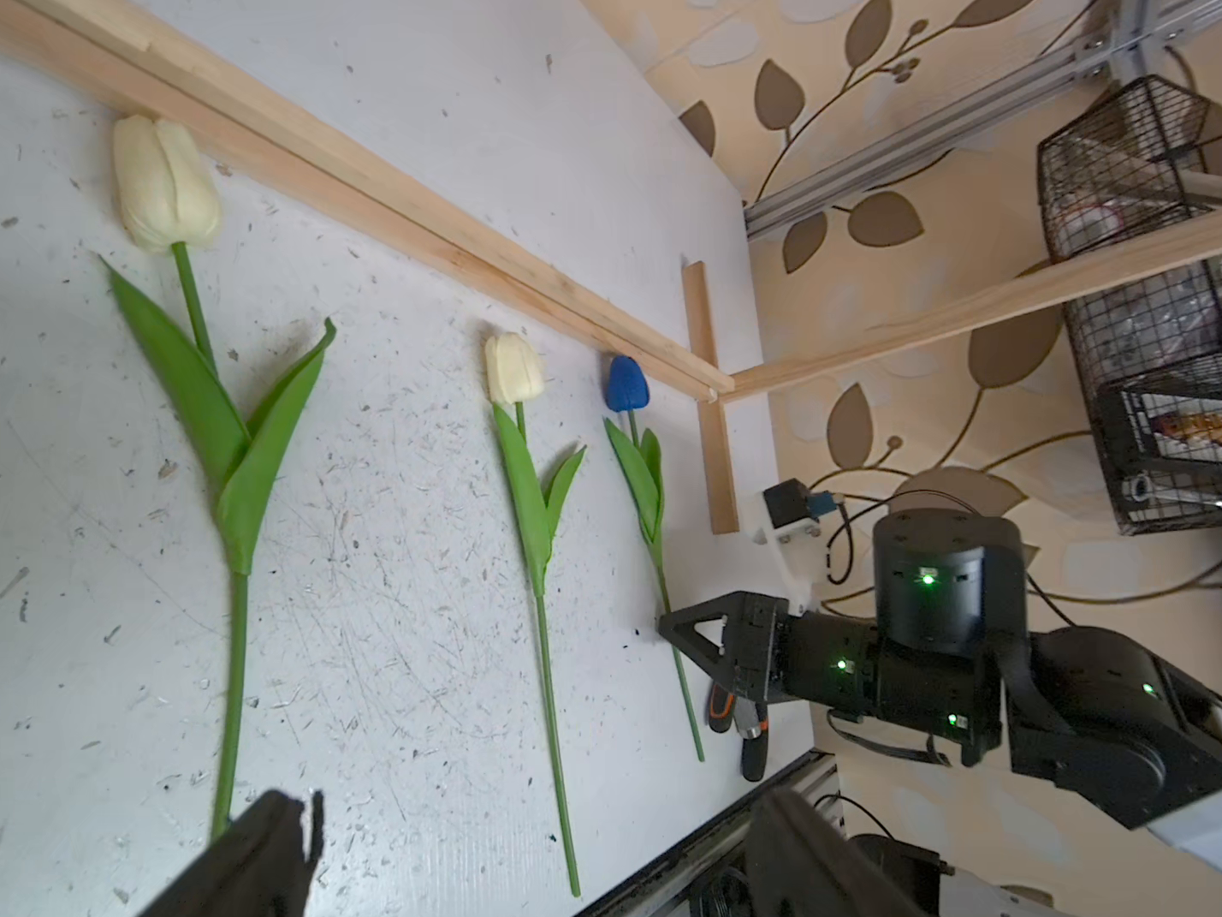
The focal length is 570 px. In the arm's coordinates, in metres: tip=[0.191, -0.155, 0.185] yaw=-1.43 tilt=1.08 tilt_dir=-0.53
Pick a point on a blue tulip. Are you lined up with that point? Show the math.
Blue tulip: pixel (629, 387)
Spot straight below the gripper: (162, 747)
Gap right in the picture: about 0.282 m
Gap up in the picture: about 0.229 m
Picture right, in the arm's axes = (cos(yaw), sin(yaw)) = (cos(-1.43), sin(-1.43)) = (0.140, -0.990)
Picture up, in the arm's axes = (-sin(yaw), cos(yaw)) = (0.990, 0.140)
Move = gap right * picture right + gap up * picture up = 0.282 * (0.140, -0.990) + 0.229 * (0.990, 0.140) = (0.266, -0.247) m
Target = tip + move = (0.191, -0.155) + (0.266, -0.247) = (0.457, -0.402) m
Length of the move = sqrt(0.266^2 + (-0.247)^2) = 0.363 m
Lined up (within 0.02 m)? 0.363 >= 0.02, so no
